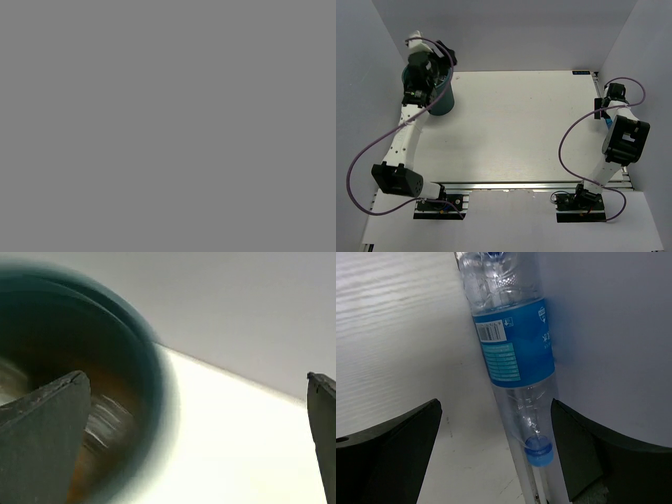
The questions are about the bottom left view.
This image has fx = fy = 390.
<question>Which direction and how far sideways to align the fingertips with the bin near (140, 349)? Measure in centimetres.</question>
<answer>left 5.8</answer>
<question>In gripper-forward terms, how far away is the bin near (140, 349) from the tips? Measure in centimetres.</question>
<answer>12.8</answer>
